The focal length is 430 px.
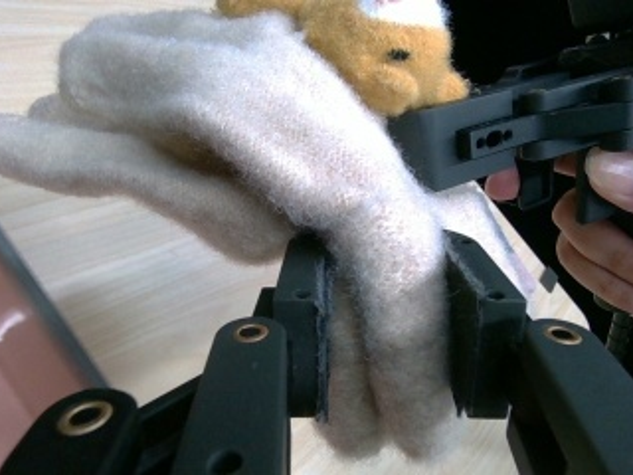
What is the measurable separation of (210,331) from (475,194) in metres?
0.198

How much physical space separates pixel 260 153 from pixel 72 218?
0.217 meters

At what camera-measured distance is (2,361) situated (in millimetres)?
213

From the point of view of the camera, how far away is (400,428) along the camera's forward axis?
0.287 ft

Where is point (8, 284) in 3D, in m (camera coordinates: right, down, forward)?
(-0.113, 0.017, 0.165)

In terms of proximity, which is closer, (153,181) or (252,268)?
(153,181)

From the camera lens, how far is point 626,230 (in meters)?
0.167

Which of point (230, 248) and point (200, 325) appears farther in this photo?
point (200, 325)

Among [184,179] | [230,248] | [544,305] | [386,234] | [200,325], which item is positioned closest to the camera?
[386,234]

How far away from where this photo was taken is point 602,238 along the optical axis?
166mm

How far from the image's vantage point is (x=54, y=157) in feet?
0.394

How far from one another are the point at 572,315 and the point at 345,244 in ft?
1.775

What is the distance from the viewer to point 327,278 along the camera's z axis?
0.097 metres

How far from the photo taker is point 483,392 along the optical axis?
72 mm

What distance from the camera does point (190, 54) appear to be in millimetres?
113

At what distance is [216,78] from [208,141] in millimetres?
20

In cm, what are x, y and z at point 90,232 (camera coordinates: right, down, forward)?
(-14.1, -0.3, 27.5)

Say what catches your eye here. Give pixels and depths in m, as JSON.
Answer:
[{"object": "cream woolly glove", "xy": [339, 198], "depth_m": 0.109}]
